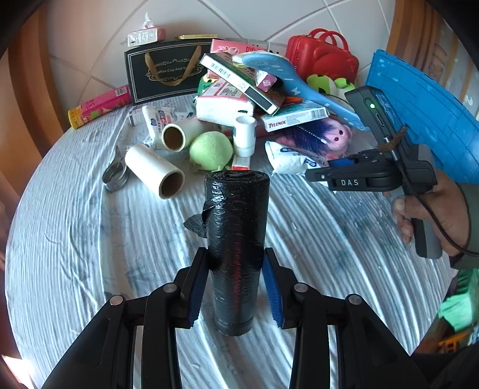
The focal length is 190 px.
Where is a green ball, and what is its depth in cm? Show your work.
Position in the image: (212, 150)
Edges: (198, 164), (226, 136)
Apparent size = √((226 − 198)² + (164 − 136)²) = 40 px
True size ≈ 5.9 cm
Distance = focal length × true size / apparent size = 190 × 5.9 / 40 = 28.0 cm
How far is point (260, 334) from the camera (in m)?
0.159
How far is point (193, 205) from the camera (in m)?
0.248
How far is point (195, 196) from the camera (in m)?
0.257
